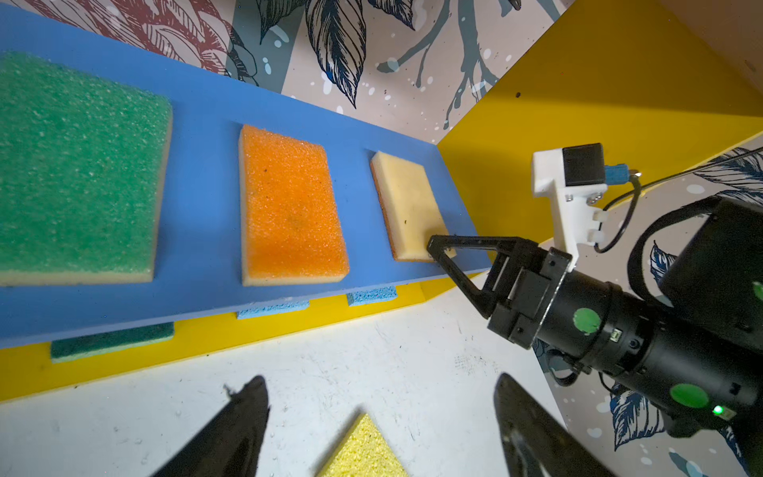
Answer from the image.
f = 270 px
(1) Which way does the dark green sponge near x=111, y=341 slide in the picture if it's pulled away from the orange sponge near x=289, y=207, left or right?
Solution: Left.
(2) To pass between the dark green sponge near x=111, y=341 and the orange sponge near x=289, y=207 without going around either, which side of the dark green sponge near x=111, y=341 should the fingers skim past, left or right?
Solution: Right.
